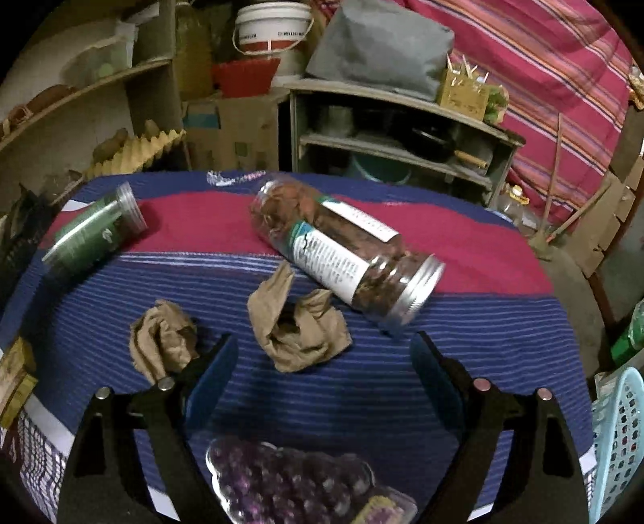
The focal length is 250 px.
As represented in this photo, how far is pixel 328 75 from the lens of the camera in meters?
0.708

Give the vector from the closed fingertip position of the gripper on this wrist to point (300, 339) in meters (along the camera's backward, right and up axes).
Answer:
(0.004, -0.013, -0.002)

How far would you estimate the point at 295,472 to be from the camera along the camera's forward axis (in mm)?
92

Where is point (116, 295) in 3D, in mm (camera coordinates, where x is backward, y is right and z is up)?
(-161, -181, -27)

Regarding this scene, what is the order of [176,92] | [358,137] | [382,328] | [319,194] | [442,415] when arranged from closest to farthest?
[442,415], [382,328], [319,194], [176,92], [358,137]

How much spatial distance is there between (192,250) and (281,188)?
98 millimetres

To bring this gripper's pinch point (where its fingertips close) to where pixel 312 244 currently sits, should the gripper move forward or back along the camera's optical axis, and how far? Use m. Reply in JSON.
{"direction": "forward", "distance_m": 0.024}

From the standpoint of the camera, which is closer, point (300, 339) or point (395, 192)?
point (300, 339)

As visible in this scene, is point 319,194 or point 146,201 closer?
point 319,194

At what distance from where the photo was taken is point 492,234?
22.3cm

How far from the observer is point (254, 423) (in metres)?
0.115

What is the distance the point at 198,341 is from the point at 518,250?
12.53 inches

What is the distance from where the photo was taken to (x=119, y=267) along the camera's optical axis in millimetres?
180

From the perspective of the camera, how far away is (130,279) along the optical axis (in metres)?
0.174

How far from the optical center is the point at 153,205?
236 millimetres

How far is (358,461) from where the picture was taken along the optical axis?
0.332ft

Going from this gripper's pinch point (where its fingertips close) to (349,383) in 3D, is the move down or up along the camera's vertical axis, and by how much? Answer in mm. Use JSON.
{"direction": "down", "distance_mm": 34}

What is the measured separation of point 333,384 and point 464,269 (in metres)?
0.147

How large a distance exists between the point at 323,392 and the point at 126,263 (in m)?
0.211

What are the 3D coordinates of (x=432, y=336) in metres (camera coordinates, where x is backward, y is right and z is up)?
(-0.156, 0.076, -0.050)

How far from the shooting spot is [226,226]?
21.5cm

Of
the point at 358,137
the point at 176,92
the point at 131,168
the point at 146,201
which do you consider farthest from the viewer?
the point at 358,137

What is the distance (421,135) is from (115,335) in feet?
2.799

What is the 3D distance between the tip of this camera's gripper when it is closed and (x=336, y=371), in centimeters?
3.1

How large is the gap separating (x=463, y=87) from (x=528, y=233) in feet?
3.122

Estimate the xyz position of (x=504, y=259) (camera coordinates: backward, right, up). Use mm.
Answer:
(-202, 184, 5)

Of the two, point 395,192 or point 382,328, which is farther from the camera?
point 395,192
